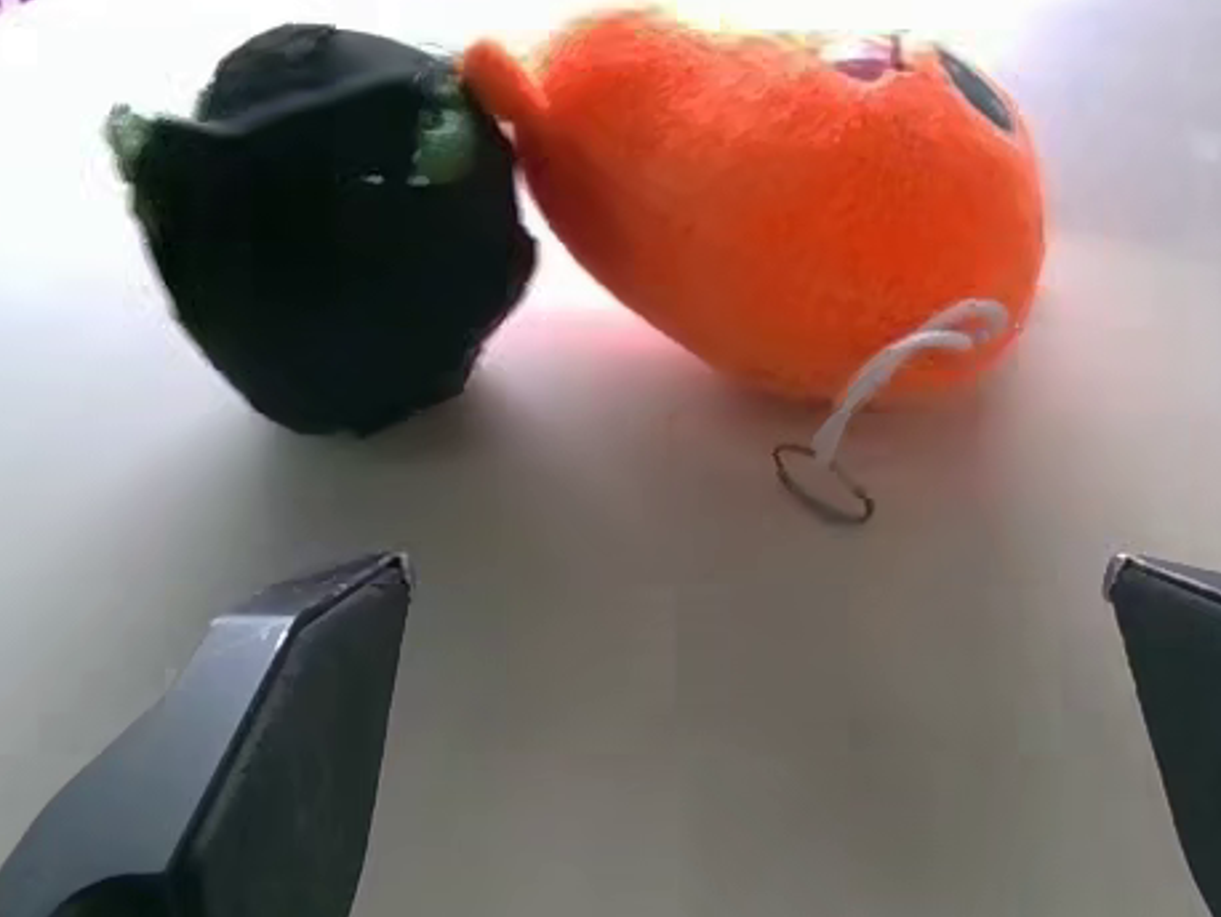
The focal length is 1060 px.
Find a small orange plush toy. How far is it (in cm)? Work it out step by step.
Pixel: (771, 198)
Edge pixels: (731, 377), (765, 34)
Apparent size = sqrt((765 - 731)^2 + (377 - 34)^2) = 345 px
Real size ≈ 5.3 cm
Depth = focal length * real size / apparent size = 1060 * 5.3 / 345 = 16.3 cm
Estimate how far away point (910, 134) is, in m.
0.152
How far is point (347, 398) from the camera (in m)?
0.169
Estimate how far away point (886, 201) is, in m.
0.154
